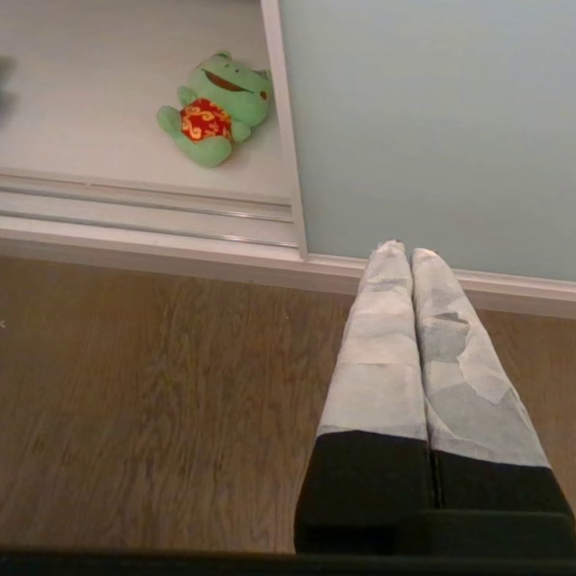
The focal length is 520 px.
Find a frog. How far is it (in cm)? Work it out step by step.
Pixel: (226, 93)
Edge pixels: (181, 150), (250, 68)
Apparent size = sqrt((250 - 181)^2 + (150 - 68)^2) = 107 px
Physical size ≈ 15.6 cm
Depth = focal length * physical size / apparent size = 520 * 15.6 / 107 = 75.8 cm
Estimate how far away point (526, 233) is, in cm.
59.7
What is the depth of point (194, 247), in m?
0.711
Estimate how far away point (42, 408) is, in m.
0.671
